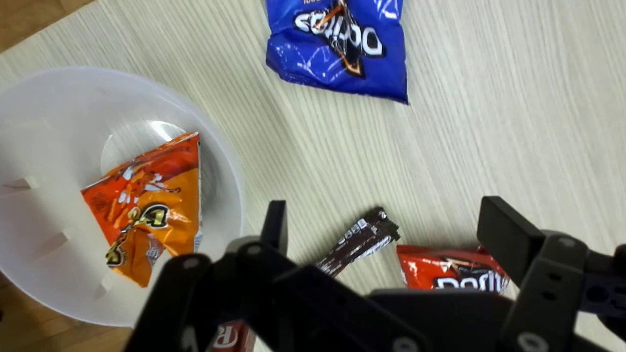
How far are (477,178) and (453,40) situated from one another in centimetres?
13.0

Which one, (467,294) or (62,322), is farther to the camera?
(62,322)

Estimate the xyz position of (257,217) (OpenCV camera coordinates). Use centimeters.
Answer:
(-5.7, 4.1, 35.8)

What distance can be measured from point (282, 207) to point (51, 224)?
0.27m

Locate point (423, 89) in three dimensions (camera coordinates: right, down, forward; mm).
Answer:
(97, -78, 322)

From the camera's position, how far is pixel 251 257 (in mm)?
111

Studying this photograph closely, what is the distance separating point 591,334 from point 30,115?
577mm

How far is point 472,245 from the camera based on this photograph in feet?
1.20

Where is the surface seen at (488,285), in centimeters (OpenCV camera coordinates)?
(15.8, 10.0, 32.7)

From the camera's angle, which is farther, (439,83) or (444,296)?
(439,83)

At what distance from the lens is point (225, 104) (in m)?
0.33

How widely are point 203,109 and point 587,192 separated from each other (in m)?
0.38

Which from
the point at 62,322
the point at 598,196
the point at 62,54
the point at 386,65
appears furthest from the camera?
the point at 62,322

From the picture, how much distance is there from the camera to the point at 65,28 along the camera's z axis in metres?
0.31

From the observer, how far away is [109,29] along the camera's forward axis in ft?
1.01

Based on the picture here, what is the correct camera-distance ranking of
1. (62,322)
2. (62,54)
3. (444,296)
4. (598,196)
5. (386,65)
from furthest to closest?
(62,322), (598,196), (62,54), (386,65), (444,296)

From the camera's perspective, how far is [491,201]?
149mm

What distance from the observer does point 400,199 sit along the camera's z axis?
1.155ft

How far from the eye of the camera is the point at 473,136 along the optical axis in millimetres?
334

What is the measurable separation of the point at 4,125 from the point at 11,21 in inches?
39.74

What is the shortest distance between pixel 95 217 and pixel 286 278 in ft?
0.90

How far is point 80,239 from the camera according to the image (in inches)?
12.73

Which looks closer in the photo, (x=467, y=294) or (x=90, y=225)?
(x=467, y=294)
